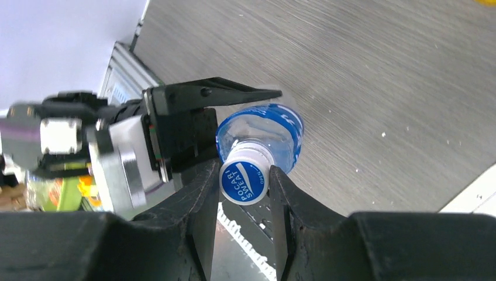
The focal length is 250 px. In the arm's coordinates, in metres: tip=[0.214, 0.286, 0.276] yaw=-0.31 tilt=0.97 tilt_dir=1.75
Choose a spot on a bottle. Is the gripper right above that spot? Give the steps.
Bottle: pixel (261, 132)
Where the gripper would land: (244, 169)
Error right in the image ≈ -0.010 m, ignoring height (the point only appears right of the landing spot because of the viewpoint)
Error up in the image ≈ 0.021 m
Image right, in the arm's axes = (cos(yaw), sin(yaw)) = (cos(-0.31), sin(-0.31)) = (0.952, -0.305)
Image up, in the arm's axes = (-sin(yaw), cos(yaw)) = (0.305, 0.952)
Move = error right · image right + error up · image up = -0.010 · (0.952, -0.305) + 0.021 · (0.305, 0.952) = (-0.003, 0.023) m
Target = tip + move = (0.214, 0.286) + (-0.003, 0.023) = (0.211, 0.309) m
Distance to move = √((-0.003)² + 0.023²) = 0.023 m
Lined up (within 0.02 m)? 0.023 ≥ 0.02, so no
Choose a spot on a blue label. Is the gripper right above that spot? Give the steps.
Blue label: pixel (243, 181)
Where the gripper would land: (244, 169)
Error right in the image ≈ 0.006 m
Error up in the image ≈ -0.004 m
Image right, in the arm's axes = (cos(yaw), sin(yaw)) = (cos(-0.31), sin(-0.31)) = (0.952, -0.305)
Image up, in the arm's axes = (-sin(yaw), cos(yaw)) = (0.305, 0.952)
Move = error right · image right + error up · image up = 0.006 · (0.952, -0.305) + (-0.004) · (0.305, 0.952) = (0.004, -0.006) m
Target = tip + move = (0.214, 0.286) + (0.004, -0.006) = (0.218, 0.280) m
Distance to move = √(0.004² + (-0.006)²) = 0.007 m
Lined up (within 0.02 m)? 0.007 < 0.02, so yes
